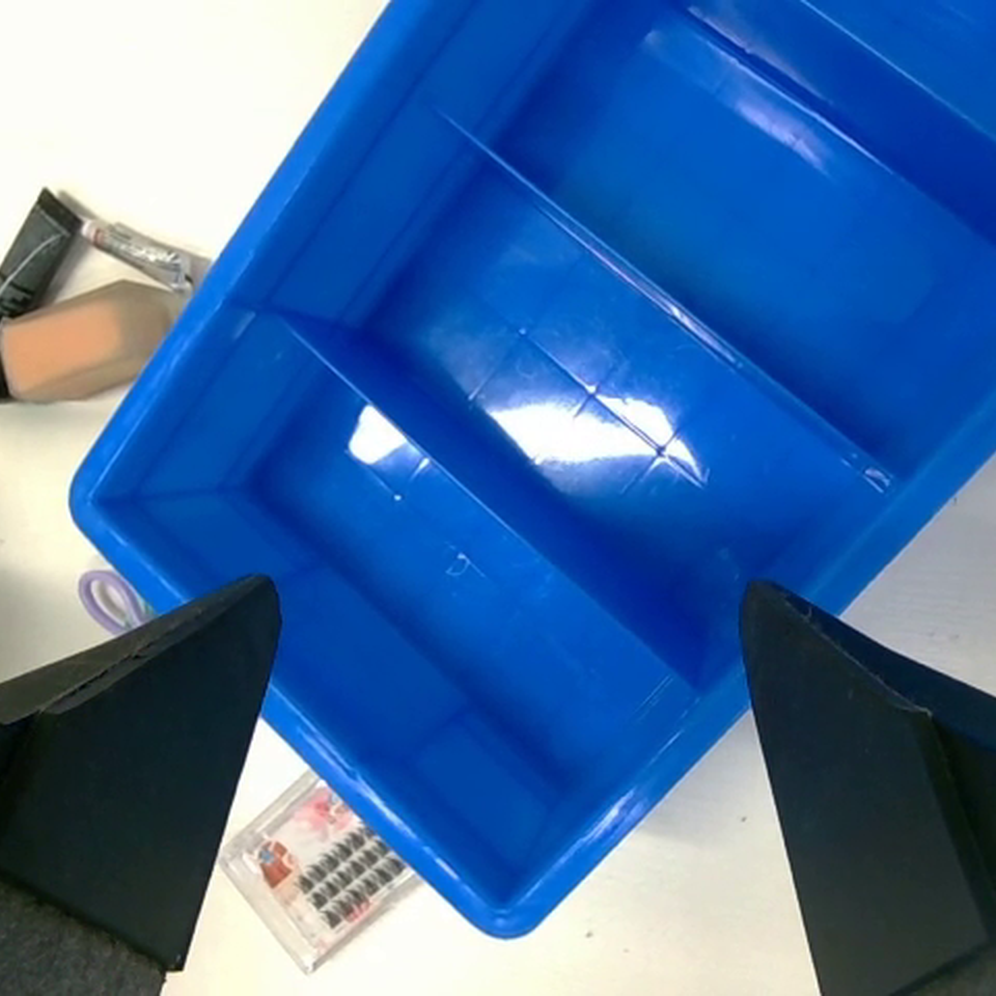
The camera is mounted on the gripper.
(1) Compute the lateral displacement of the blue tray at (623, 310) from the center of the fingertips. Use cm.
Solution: right by 3.6
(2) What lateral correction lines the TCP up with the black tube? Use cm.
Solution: left by 20.8
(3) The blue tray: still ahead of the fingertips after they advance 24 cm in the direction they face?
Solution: Nope
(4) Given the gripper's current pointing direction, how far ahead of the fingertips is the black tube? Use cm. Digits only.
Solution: 21.4
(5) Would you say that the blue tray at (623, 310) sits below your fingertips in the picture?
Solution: Nope
